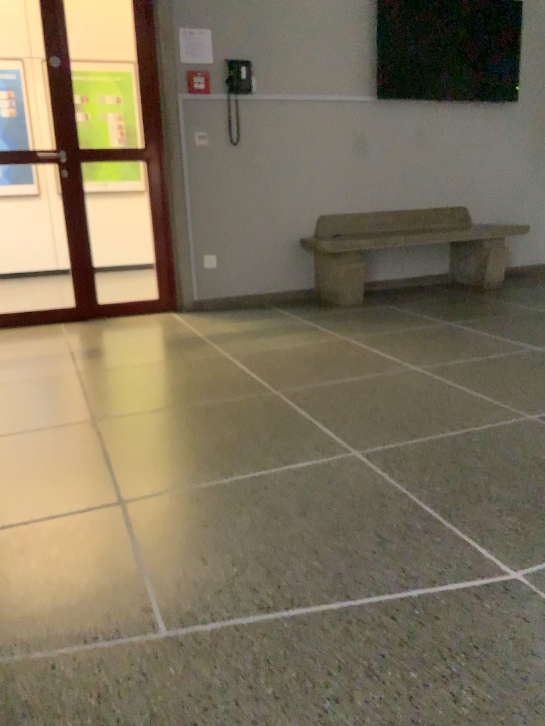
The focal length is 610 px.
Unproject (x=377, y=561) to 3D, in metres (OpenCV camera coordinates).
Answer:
(0.23, 0.46, 1.34)

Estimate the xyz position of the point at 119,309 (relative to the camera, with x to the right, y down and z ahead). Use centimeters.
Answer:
(-107, -32, 431)

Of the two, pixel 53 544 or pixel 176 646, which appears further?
pixel 53 544

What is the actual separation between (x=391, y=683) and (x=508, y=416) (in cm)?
132

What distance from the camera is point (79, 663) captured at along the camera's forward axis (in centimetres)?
108

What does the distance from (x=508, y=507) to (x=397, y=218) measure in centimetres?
339

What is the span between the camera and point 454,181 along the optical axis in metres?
4.80

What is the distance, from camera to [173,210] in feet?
13.8

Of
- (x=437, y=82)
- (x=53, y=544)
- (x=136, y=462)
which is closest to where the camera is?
(x=53, y=544)

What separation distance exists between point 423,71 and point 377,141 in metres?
0.59

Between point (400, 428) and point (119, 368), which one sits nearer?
point (400, 428)

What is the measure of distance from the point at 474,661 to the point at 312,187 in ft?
12.7

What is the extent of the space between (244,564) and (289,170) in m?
3.55

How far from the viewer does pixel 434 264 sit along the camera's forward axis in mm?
4574

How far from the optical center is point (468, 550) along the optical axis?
137cm

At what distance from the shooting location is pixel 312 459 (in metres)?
1.87

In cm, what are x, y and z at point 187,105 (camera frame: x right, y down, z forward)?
(-55, -165, 402)

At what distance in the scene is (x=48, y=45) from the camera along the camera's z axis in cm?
369

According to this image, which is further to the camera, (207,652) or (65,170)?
(65,170)

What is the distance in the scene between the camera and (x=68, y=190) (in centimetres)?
393

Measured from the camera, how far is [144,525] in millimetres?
1523

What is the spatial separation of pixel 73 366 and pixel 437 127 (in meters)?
3.35

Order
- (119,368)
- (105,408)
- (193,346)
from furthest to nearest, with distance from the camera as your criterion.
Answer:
(193,346), (119,368), (105,408)
